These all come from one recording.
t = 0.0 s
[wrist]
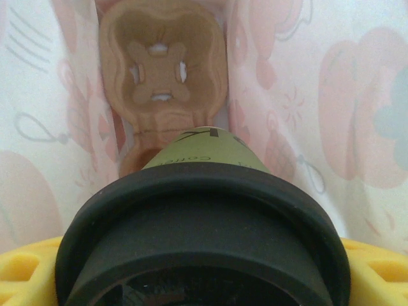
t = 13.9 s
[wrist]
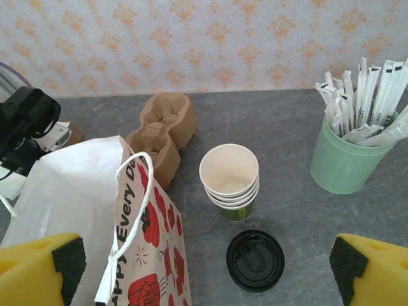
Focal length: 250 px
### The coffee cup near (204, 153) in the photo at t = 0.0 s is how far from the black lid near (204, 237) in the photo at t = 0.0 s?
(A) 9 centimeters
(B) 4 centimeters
B

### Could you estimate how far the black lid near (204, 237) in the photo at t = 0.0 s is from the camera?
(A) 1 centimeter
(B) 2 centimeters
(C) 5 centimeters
C

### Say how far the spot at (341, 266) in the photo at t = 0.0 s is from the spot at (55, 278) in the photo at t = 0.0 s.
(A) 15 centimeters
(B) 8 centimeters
B

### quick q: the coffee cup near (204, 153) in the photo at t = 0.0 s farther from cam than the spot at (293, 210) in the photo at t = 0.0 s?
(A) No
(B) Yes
B

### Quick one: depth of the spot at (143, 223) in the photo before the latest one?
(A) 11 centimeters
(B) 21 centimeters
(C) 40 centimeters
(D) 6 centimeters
D

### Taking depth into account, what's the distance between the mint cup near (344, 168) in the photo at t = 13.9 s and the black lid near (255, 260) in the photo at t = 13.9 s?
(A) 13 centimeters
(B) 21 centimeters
B

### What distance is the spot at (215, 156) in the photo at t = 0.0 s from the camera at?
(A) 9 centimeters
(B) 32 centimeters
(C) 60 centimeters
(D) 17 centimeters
A

